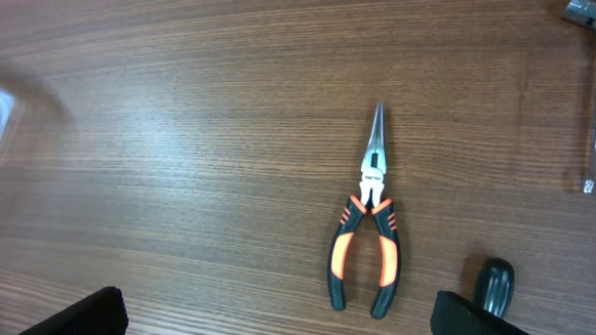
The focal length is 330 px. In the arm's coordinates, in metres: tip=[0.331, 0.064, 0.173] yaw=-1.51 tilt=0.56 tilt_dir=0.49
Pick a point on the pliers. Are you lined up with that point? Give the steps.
Pliers: at (373, 165)
Spot straight below the gripper: (333, 244)
Offset right in the picture ≈ 0.031 m
Offset up in the picture ≈ 0.061 m
Picture right, in the arm's axes = (cos(yaw), sin(yaw)) = (cos(-1.51), sin(-1.51)) = (0.061, -0.998)
Picture up, in the arm's axes = (-sin(yaw), cos(yaw)) = (0.998, 0.061)
Move = offset right * picture right + offset up * picture up = 0.031 * (0.061, -0.998) + 0.061 * (0.998, 0.061) = (0.063, -0.027) m
New position = tip + move = (0.331, 0.064) + (0.063, -0.027) = (0.394, 0.037) m
Length of the move = sqrt(0.063^2 + (-0.027)^2) = 0.069 m
Lined up (within 0.02 m)? 0.069 >= 0.02, so no
